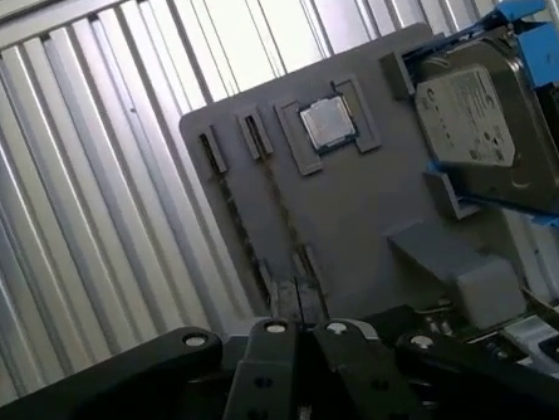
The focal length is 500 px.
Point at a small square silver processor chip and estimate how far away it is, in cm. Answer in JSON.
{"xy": [328, 125], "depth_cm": 36.5}
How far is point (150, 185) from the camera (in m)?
0.38
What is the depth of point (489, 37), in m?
0.25
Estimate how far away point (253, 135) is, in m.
0.36
